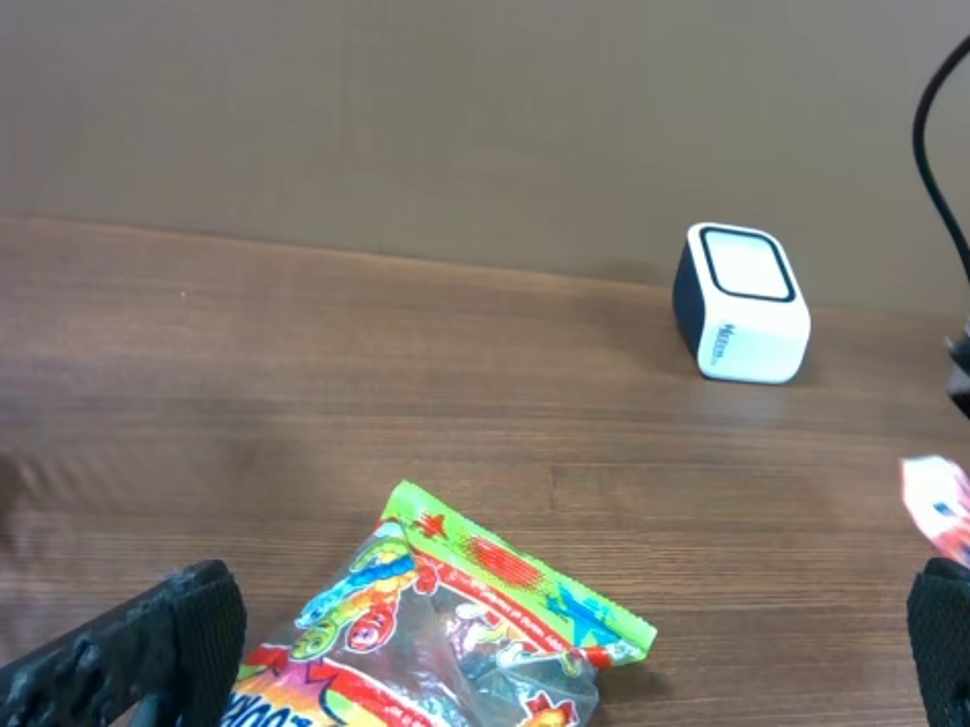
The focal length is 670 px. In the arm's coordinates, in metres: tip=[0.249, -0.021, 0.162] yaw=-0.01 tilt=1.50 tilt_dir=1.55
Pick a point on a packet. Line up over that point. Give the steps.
Packet: at (452, 636)
Going straight down, the gripper lands: below the picture
Offset right in the picture: about -0.022 m
Offset up in the picture: about 0.107 m
Picture right, in the arm's axes = (cos(yaw), sin(yaw)) = (cos(-0.01), sin(-0.01)) = (1.000, -0.010)
Picture up, in the arm's axes = (-sin(yaw), cos(yaw)) = (0.010, 1.000)
Move = offset right * picture right + offset up * picture up = -0.022 * (1.000, -0.010) + 0.107 * (0.010, 1.000) = (-0.021, 0.107) m
New position = tip + move = (0.249, -0.021) + (-0.021, 0.107) = (0.228, 0.086) m
Length of the move = sqrt((-0.021)^2 + 0.107^2) = 0.109 m
Lined up before moving (within 0.02 m)? 0.109 >= 0.02, so no
